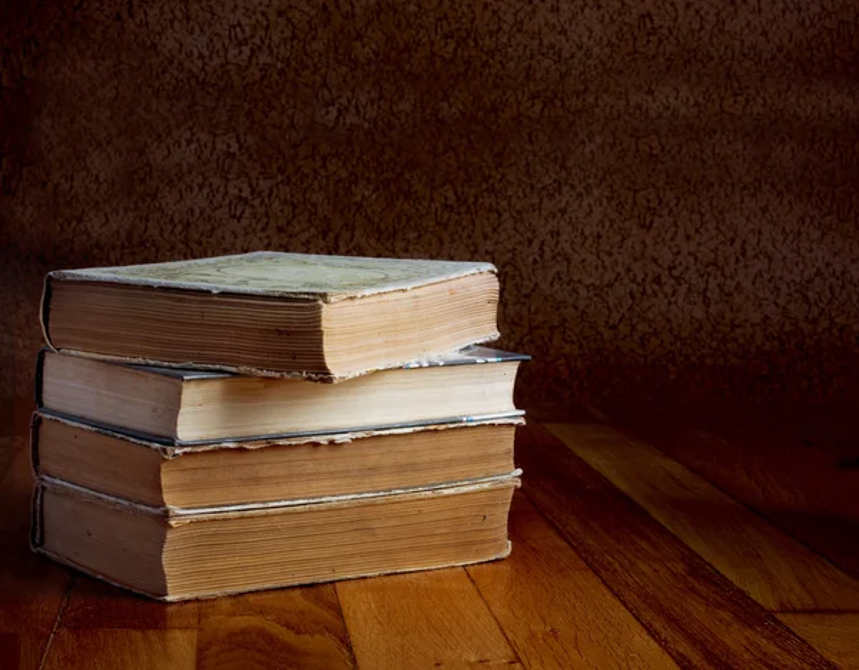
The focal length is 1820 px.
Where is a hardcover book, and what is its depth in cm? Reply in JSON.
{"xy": [269, 461], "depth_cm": 83.2}
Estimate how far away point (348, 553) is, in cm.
85.6
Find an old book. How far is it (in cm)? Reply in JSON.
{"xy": [274, 400], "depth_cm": 82.9}
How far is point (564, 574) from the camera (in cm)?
87.4
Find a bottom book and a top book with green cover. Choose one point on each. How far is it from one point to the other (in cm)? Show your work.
Bottom book: pixel (272, 536), depth: about 83.6 cm
Top book with green cover: pixel (274, 312), depth: about 80.4 cm
Offset in the image plane: about 10.2 cm
Depth offset = 83.6 - 80.4 = 3.2 cm
Total distance = sqrt(offset in the image plane^2 + depth offset^2) = sqrt(10.2^2 + 3.2^2) = 10.7 cm
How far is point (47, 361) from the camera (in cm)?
88.2
